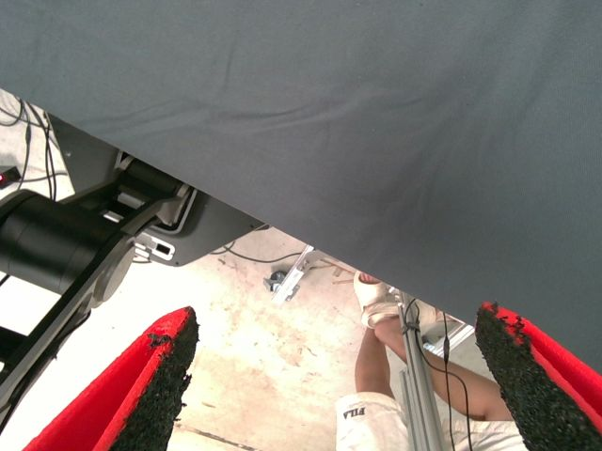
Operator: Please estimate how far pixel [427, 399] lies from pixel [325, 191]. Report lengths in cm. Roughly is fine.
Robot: It comes to 82cm.
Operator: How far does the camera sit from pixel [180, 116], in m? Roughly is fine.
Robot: Pixel [180, 116] sits about 0.26m away.
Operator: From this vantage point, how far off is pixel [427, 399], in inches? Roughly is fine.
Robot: It's roughly 35in from the lens.
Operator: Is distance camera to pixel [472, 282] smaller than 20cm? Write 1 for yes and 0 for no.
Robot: 0
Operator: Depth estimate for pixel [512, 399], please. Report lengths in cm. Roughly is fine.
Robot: 8cm from the camera.
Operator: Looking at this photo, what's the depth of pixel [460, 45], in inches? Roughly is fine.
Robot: Roughly 9in.
